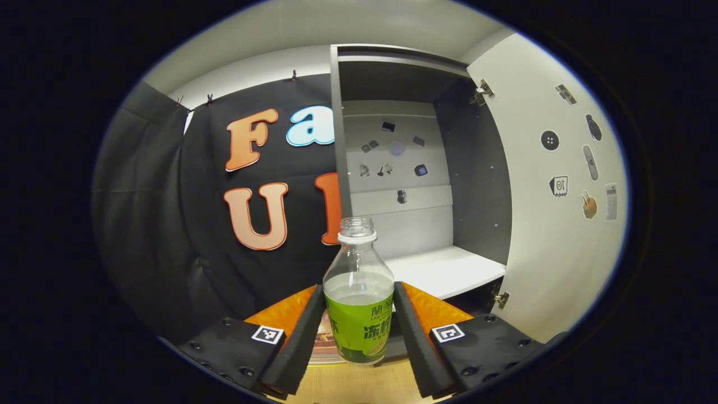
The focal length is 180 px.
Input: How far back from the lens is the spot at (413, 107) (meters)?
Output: 0.568 meters.
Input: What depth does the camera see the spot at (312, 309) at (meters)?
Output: 0.098 meters.
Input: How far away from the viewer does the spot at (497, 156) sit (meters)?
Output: 0.323 meters.
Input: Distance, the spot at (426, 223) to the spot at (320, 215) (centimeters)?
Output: 39.5 centimeters.
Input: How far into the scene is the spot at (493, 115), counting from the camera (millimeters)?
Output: 283 millimeters.
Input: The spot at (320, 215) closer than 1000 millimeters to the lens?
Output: Yes.
